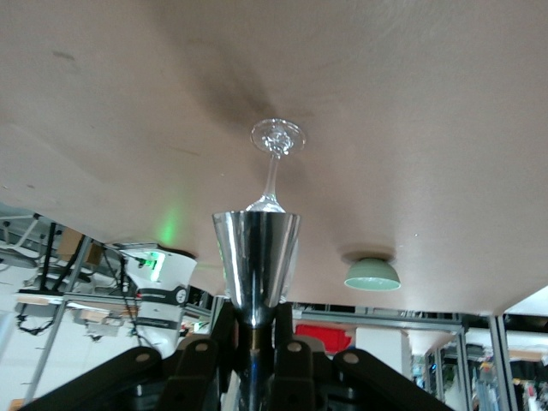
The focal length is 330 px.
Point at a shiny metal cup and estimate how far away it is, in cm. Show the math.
Location: (258, 240)
Endpoints: (256, 211), (256, 327)
Apparent span = 327 - 211 = 116 px
Physical span: about 4.8 cm
Depth = focal length * physical span / apparent span = 330 * 4.8 / 116 = 13.7 cm
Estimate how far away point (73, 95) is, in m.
0.38
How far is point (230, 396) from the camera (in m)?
0.14
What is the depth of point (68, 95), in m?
0.38
